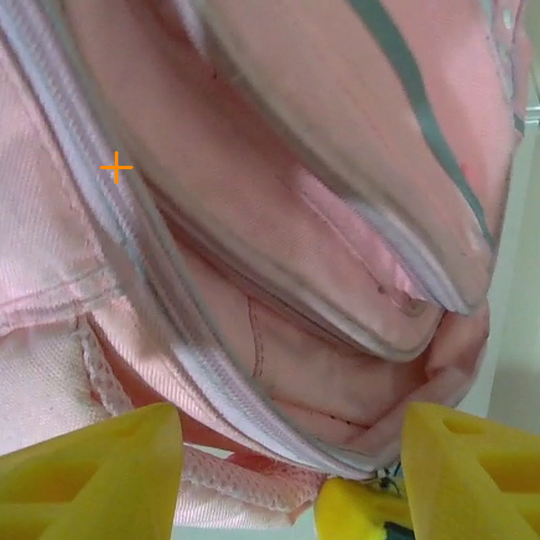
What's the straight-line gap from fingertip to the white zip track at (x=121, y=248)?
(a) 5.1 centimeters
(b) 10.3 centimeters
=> a
